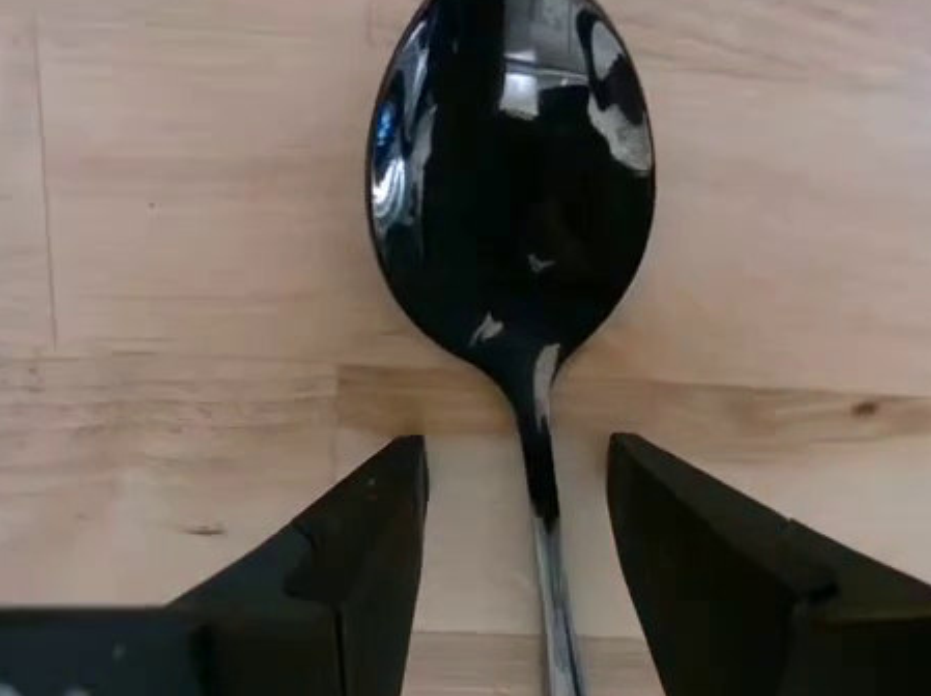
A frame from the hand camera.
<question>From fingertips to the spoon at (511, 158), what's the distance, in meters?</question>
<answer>0.049 meters from the fingertips.</answer>
